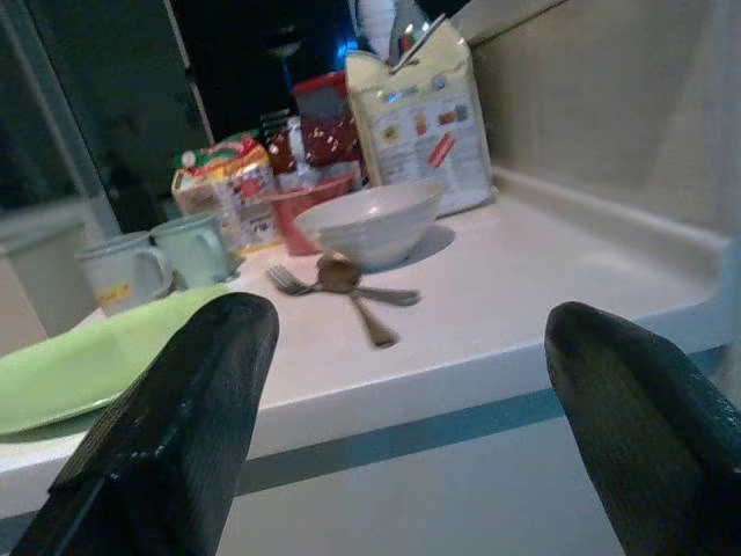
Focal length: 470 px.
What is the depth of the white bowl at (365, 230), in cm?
46.2
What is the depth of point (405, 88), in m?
0.56
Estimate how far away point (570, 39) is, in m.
0.40
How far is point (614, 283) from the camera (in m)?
0.33
